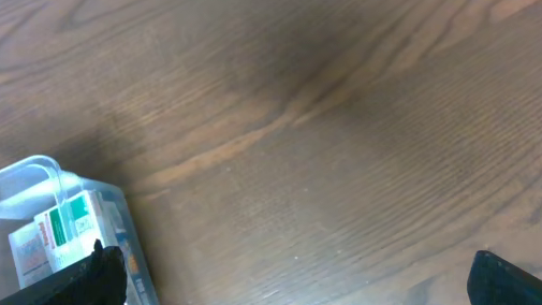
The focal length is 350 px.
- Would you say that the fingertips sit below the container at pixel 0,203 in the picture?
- yes
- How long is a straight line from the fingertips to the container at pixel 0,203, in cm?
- about 34.3 cm
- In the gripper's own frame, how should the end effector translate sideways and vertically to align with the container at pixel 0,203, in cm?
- 26.8 cm left, 10.2 cm down
